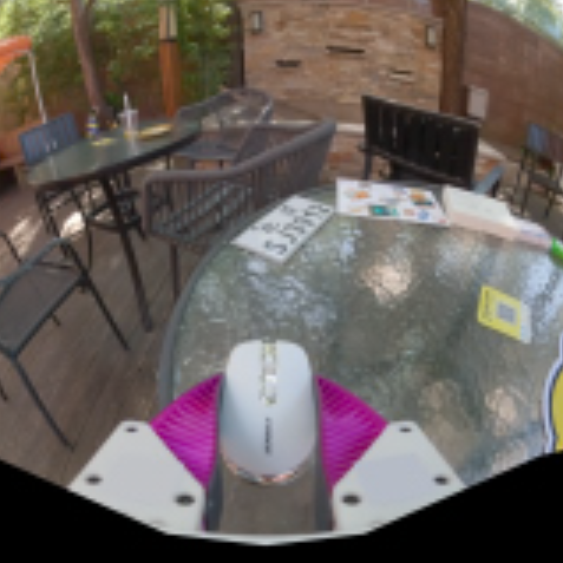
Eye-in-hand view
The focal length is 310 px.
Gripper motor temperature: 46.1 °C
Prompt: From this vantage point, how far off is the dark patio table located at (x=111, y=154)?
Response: about 914 mm

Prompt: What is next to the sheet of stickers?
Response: A white sign with black characters lies next to it on the glass table.

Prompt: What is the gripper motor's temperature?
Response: 46.1 °C

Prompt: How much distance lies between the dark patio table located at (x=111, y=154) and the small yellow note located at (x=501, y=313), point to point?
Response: about 1177 mm

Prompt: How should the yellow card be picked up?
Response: Slide it to the table's edge and pinch it gently by its overhanging side, so it doesn't bend.

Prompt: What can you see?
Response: Glass-topped tables, patio chairs, a black bench, a sheet of stickers, a yellow and white card, a white sign with black characters and a stone wall.

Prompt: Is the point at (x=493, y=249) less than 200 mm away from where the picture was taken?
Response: no

